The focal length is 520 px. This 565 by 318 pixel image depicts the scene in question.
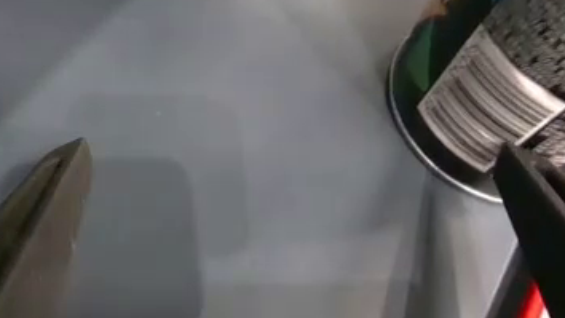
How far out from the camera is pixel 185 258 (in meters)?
0.125

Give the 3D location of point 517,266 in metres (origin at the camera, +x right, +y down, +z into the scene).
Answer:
(0.063, 0.029, 0.142)

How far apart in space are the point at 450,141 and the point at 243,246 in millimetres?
59

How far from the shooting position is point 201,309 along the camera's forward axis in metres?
0.120

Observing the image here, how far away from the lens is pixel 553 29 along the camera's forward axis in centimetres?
9.9

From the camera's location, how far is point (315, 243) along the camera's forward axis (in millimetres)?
131

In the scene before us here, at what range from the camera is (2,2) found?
0.151 metres

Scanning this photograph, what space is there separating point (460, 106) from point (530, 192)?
0.027 meters

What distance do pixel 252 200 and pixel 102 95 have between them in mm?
51

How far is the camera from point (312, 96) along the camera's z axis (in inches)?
5.91

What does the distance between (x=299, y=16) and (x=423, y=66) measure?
4.4 cm

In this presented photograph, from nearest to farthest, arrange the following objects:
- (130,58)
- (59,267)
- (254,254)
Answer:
(59,267) < (254,254) < (130,58)

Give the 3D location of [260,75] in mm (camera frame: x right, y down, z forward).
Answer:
(-7, -24, 151)

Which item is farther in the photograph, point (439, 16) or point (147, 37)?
point (147, 37)

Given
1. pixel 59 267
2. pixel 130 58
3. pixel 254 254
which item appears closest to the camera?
pixel 59 267

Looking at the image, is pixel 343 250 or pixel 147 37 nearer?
pixel 343 250

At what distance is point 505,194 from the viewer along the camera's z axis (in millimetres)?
123

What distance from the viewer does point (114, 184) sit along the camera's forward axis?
13.1cm

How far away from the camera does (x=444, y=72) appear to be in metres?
0.129

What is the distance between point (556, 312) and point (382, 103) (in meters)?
0.072

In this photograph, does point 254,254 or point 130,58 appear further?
point 130,58

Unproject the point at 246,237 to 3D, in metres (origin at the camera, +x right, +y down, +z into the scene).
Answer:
(-0.009, 0.020, 0.129)
